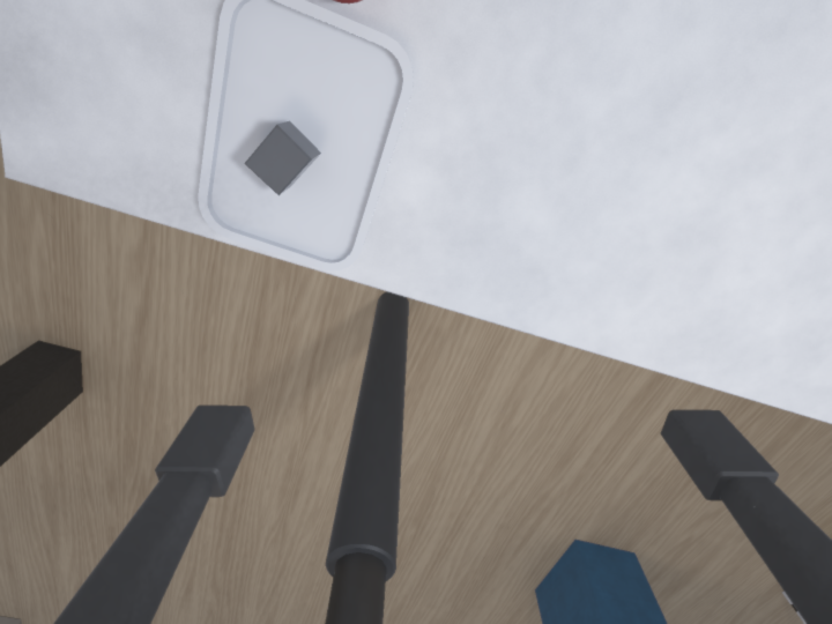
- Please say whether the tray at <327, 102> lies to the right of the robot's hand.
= no
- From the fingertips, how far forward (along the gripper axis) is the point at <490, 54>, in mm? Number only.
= 278
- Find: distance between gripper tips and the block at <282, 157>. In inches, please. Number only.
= 10.3
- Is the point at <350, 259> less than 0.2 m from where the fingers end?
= no
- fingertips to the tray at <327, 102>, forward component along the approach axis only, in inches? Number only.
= 10.9
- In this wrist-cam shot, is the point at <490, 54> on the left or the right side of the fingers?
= right
